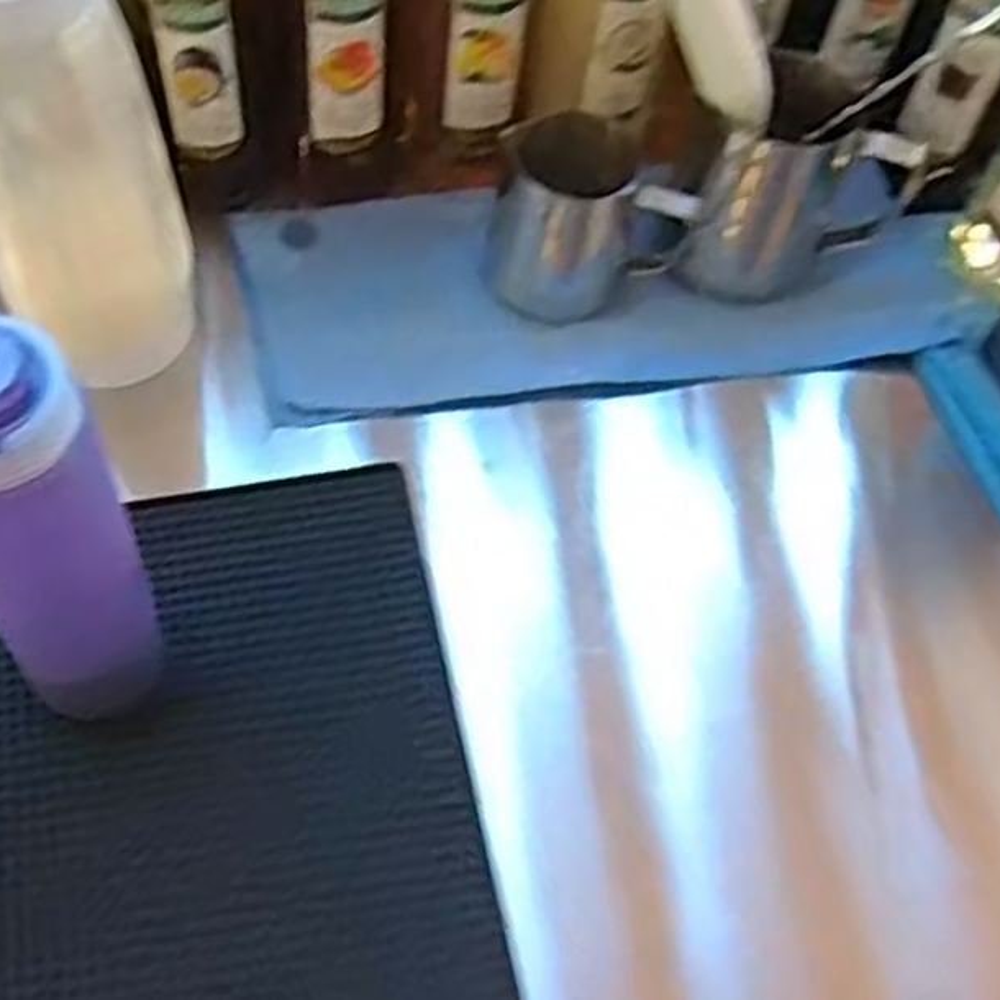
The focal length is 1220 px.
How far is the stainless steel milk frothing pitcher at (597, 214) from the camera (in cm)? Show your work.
Endpoints: (635, 142), (491, 287)
Actual size ≈ 11.3 cm
Apparent size = sqrt((635 - 491)^2 + (287 - 142)^2) = 204 px
Distance = focal length * actual size / apparent size = 1220 * 11.3 / 204 = 67.6 cm
